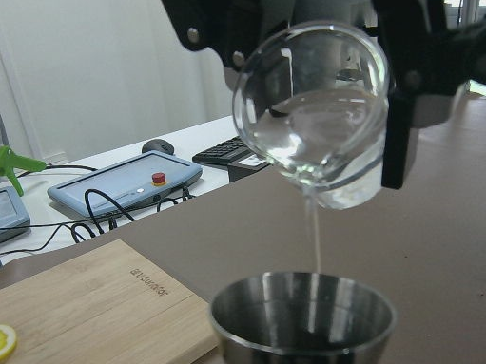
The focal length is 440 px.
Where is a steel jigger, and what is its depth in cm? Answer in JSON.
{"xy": [302, 337], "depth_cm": 13.4}
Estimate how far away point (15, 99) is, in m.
2.218
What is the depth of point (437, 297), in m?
0.450
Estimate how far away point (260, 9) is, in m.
0.144
